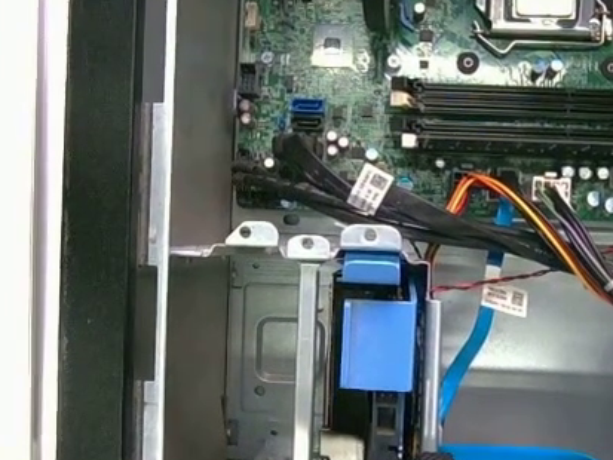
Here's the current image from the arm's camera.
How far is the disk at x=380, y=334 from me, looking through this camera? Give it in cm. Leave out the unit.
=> 16.8
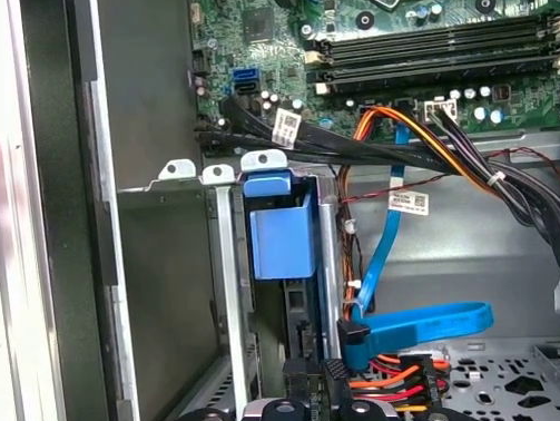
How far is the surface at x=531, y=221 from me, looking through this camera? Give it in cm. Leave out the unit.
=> 21.9
